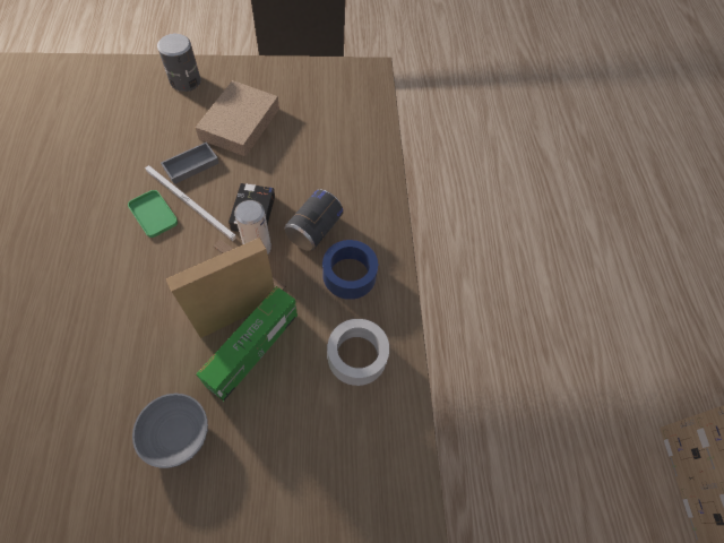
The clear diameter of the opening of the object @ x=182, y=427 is 4.4 in.
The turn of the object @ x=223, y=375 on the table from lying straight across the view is 54 degrees.
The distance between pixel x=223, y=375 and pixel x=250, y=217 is 11.0 in.
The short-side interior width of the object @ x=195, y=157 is 1.9 in.
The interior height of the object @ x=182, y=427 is 1.5 in.
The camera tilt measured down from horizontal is 62 degrees.
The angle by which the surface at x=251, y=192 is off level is 0 degrees.
